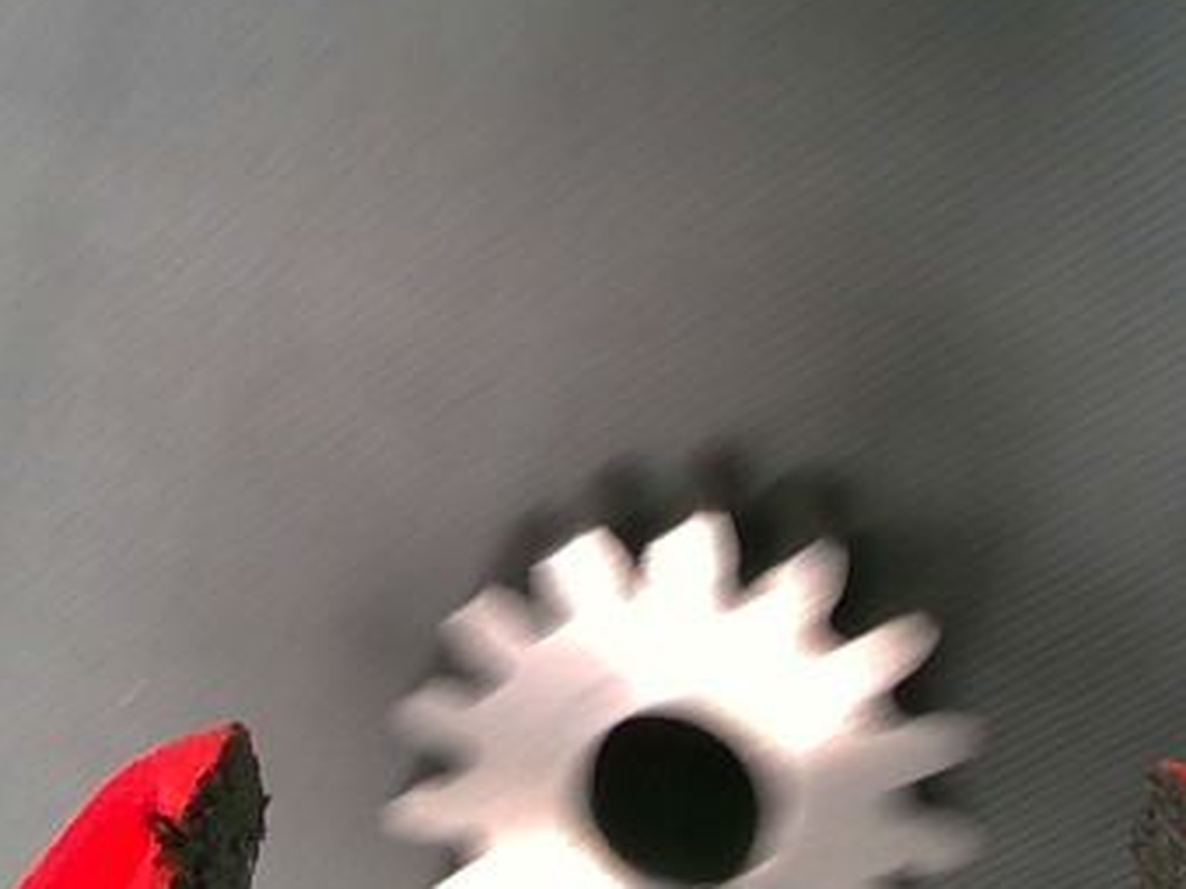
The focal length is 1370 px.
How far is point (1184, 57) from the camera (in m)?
0.104
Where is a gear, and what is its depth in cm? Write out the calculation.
Pixel: (627, 638)
Edges: (406, 793), (920, 777)
Size in pixels = sqrt((920 - 406)^2 + (793 - 777)^2) = 514 px
Real size ≈ 3.7 cm
Distance from the camera = focal length * real size / size in pixels = 1370 * 3.7 / 514 = 9.9 cm
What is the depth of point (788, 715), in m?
0.095
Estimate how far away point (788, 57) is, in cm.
10.7
